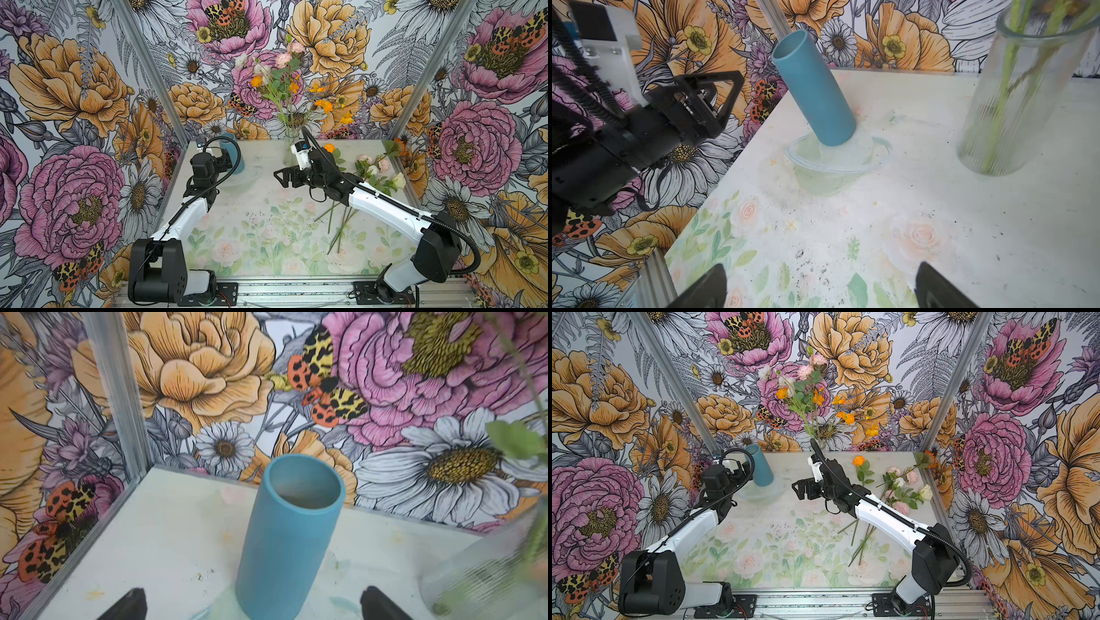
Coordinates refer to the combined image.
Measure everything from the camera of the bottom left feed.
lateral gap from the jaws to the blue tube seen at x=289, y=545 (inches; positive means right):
1.1
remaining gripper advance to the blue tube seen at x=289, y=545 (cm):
7.8
